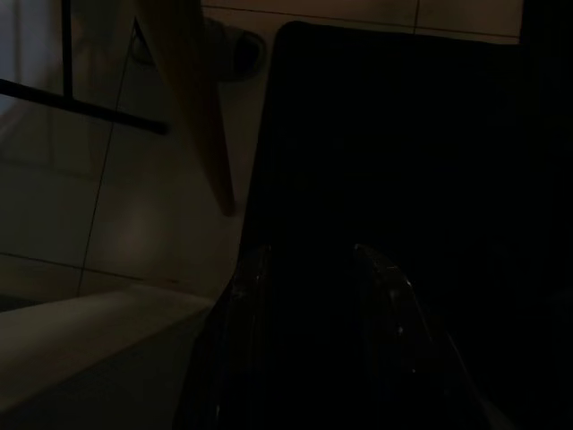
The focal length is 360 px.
the table leg located at (192, 116) camera distance:
37 centimetres.
estimated depth of the surface at (87, 376):
27 centimetres.
est. distance the table leg located at (192, 116) to the surface at (203, 87):
4 centimetres.
lens-to-surface at (46, 161) distance:
79 centimetres.
the surface at (193, 39) camera depth:
28 centimetres.
nearer item, the surface at (32, 249) vs the surface at (203, 87):
The surface at (203, 87).
est. distance the surface at (193, 39) to the surface at (87, 376):
27 centimetres.
camera range to the surface at (82, 236):
76 centimetres.
